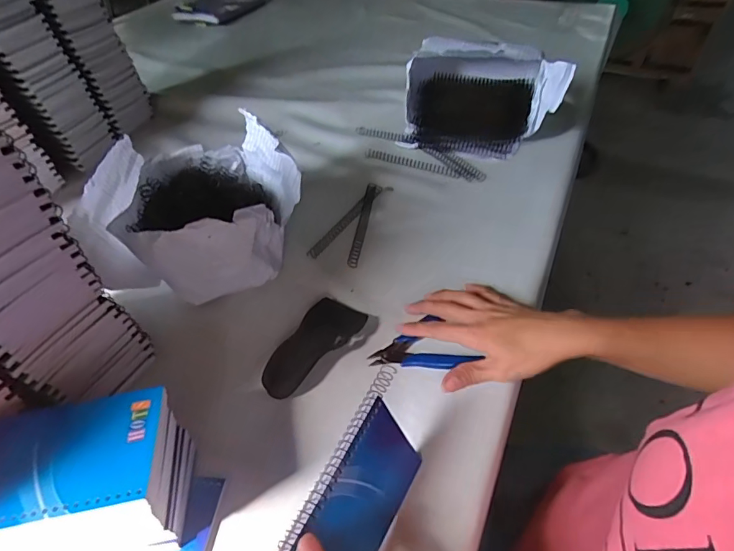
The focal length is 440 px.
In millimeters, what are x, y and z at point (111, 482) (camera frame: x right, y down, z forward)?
(-166, 134, 286)

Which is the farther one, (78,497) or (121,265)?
(121,265)

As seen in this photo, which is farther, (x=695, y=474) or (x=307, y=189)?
(x=307, y=189)

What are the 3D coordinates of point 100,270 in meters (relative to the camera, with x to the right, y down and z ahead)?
(-0.281, -0.006, 0.467)

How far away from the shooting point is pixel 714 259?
1.425m

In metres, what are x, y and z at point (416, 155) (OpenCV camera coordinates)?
(0.073, -0.179, 0.661)

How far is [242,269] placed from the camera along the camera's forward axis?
0.478 metres

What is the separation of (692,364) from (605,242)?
1.636m

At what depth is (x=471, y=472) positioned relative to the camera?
0.364 meters

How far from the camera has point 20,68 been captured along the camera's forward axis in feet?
1.974

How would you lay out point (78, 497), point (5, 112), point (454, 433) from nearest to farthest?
point (78, 497)
point (454, 433)
point (5, 112)

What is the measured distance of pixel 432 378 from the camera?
415mm

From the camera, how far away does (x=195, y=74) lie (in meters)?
0.870

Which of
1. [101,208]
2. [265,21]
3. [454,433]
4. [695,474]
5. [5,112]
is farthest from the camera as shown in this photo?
[265,21]

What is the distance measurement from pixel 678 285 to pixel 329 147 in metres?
1.241

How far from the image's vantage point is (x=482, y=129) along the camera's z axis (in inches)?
30.81

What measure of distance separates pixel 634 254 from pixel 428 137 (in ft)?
4.876

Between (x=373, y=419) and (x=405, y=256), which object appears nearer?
(x=373, y=419)

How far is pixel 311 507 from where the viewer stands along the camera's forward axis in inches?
10.83

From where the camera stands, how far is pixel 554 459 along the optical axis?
116.0 cm

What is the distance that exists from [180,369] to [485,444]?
0.321 m

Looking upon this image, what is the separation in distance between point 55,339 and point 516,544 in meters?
0.470

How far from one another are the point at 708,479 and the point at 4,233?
0.453 m
